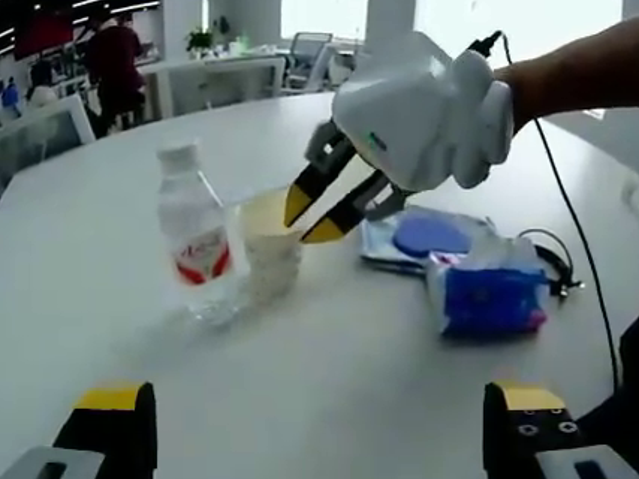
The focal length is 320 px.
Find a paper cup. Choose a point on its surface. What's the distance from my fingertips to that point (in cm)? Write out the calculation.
Where the fingertips would meet: at (331, 360), depth ≈ 12.4 cm
Paper cup: at (271, 246), depth ≈ 29.9 cm
Forward = object depth − fingertip depth = 29.9 − 12.4 = 17.5 cm
Right of the fingertips ≈ -6.0 cm
Down from the fingertips ≈ -4.2 cm
Total distance = √(forward² + right² + down²) = √(17.5² + (-6.0)² + (-4.2)²) = 19.0 cm
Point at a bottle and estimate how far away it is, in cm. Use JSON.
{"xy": [192, 216], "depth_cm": 22.5}
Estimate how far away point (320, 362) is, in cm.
27.8
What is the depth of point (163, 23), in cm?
386.9
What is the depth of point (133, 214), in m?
0.456
